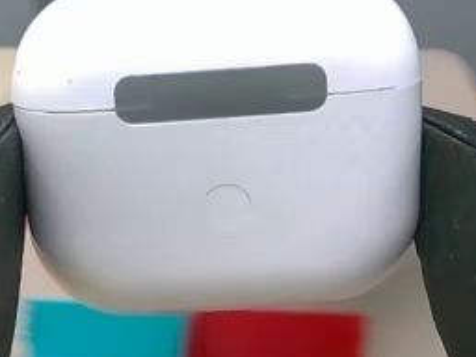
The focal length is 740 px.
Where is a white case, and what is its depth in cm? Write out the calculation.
Position in the image: (216, 131)
Endpoints: (25, 158), (420, 128)
Span in the image = √((420 - 25)² + (158 - 128)²) = 396 px
Real span ≈ 4.9 cm
Depth = focal length × real span / span in the image = 740 × 4.9 / 396 = 9.2 cm
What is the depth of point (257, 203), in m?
0.089
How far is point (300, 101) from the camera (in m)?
0.088
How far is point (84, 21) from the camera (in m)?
0.090
